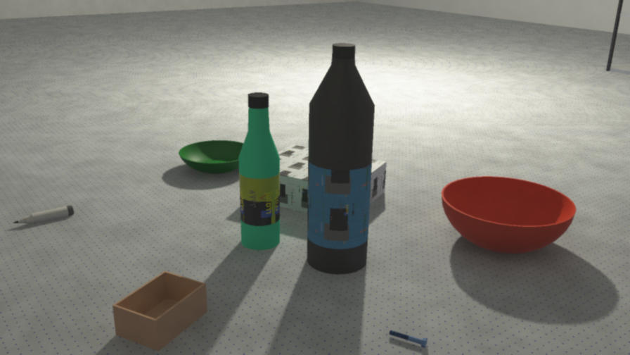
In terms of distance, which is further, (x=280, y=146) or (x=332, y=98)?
(x=280, y=146)

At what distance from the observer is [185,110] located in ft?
5.525

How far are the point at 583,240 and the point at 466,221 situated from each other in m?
0.225

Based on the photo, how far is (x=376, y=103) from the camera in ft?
5.870

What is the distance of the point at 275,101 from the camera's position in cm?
180.0

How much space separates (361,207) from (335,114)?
0.455 ft

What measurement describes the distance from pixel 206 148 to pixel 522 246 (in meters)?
0.696

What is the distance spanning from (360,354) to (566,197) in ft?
1.513

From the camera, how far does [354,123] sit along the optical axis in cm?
78.2

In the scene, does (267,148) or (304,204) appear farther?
(304,204)

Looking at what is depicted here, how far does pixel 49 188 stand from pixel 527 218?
85.4 cm

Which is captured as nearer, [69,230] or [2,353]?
[2,353]

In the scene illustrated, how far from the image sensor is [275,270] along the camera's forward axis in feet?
2.832

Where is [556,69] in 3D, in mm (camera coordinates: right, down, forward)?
(930, -416, 2354)

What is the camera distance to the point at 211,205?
1076mm

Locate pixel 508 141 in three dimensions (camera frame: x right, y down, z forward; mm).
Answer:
(461, -85, 1459)

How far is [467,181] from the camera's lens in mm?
1023

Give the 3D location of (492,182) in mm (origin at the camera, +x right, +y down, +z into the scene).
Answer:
(300, 8, 1033)

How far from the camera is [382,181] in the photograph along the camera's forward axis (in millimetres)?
1128

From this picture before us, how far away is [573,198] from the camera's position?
1.134 m

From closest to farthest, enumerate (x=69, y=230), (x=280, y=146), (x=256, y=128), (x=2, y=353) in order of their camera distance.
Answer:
(x=2, y=353) < (x=256, y=128) < (x=69, y=230) < (x=280, y=146)

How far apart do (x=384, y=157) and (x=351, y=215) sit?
0.527 meters

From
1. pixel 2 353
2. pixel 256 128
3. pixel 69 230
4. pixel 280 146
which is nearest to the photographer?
pixel 2 353
